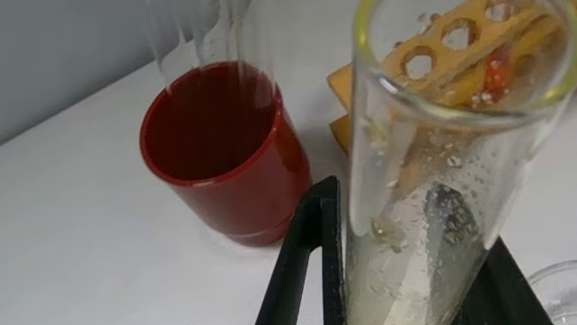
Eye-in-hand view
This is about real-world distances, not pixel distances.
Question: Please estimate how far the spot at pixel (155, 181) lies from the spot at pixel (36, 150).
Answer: about 0.119 m

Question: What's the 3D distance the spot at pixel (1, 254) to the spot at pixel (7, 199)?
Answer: about 0.048 m

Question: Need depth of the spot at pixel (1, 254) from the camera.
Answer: about 0.439 m

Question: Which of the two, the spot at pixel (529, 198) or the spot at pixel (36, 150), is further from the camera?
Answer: the spot at pixel (36, 150)

